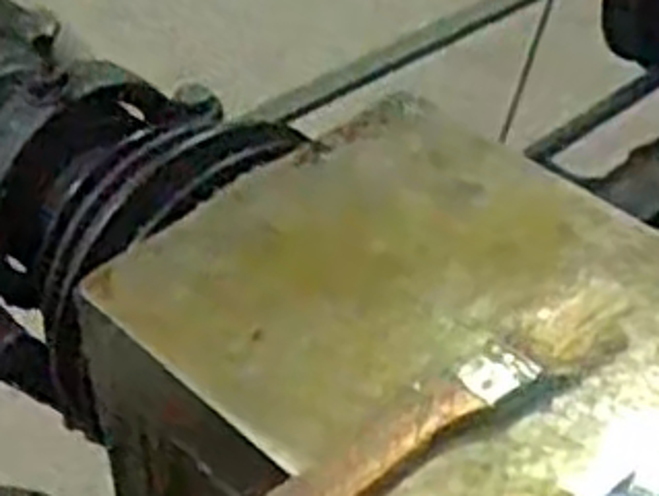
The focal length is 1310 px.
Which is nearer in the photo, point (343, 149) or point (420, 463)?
point (420, 463)

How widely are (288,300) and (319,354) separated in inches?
1.19

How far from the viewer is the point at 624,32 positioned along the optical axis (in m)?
0.75

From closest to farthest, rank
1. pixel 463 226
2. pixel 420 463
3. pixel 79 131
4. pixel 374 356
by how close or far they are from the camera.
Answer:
pixel 420 463 < pixel 374 356 < pixel 463 226 < pixel 79 131

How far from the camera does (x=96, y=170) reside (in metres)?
0.59

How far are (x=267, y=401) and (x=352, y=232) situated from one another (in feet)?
0.29

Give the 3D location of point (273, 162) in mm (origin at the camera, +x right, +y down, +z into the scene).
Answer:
(-21, -32, 489)

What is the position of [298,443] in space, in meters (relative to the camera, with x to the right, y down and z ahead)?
(-0.009, 0.056, 0.379)

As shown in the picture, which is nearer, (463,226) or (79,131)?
(463,226)

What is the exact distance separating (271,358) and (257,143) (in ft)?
0.41

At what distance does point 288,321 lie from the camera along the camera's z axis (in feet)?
1.40

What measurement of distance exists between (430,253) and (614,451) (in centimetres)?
10.1

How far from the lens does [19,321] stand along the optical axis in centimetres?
57.7

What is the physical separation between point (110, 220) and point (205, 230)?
149 mm

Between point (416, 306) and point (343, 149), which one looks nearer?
point (416, 306)

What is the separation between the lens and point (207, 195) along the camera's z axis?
483 millimetres

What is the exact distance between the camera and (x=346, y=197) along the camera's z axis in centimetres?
47.3

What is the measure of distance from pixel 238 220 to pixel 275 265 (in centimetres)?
2.8

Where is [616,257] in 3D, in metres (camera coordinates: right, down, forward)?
(0.091, 0.003, 0.437)

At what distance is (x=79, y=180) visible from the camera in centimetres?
58.8

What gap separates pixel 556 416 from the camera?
15.31 inches

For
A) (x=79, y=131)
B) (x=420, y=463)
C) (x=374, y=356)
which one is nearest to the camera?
(x=420, y=463)

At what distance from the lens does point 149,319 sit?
1.372 feet
